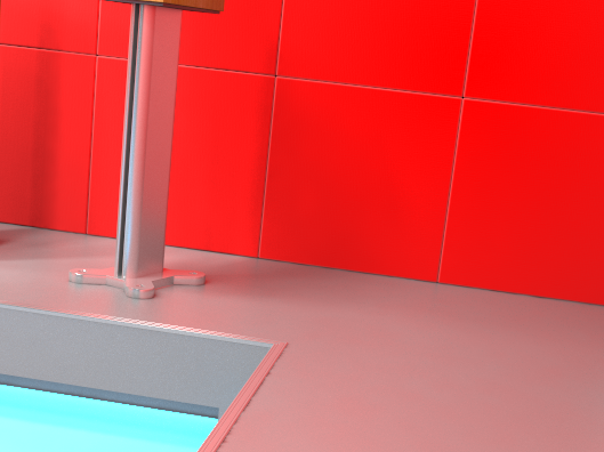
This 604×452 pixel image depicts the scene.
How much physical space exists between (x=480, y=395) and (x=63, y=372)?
86 centimetres

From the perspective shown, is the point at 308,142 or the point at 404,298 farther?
the point at 308,142

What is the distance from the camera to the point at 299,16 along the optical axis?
2.70 meters

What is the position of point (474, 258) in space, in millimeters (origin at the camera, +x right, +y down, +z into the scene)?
(464, 88, 2717)

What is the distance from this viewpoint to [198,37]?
2749 mm

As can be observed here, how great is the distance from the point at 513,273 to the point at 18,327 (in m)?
1.31

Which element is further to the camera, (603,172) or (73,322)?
(603,172)

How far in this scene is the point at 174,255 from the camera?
9.01 ft

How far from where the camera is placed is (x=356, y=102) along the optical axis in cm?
271

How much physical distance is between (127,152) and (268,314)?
1.60 ft

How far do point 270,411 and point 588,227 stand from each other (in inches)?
52.2

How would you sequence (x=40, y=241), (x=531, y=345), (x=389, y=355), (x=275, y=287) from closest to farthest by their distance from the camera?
(x=389, y=355), (x=531, y=345), (x=275, y=287), (x=40, y=241)

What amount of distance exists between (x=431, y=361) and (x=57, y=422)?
2.64 feet

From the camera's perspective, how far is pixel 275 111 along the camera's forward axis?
2746 millimetres

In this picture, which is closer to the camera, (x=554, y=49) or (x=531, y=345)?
(x=531, y=345)

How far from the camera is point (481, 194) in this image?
269 centimetres

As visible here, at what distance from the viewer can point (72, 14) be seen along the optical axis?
110 inches

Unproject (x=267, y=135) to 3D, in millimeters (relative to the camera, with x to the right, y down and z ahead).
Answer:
(-92, -244, 2759)

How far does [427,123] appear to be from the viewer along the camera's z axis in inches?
106

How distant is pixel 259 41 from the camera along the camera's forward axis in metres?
2.72

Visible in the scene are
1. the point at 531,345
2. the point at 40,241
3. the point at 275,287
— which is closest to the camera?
the point at 531,345

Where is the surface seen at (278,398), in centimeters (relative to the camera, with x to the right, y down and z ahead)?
(-4, 29, 171)

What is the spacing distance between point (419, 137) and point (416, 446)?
1.28 metres
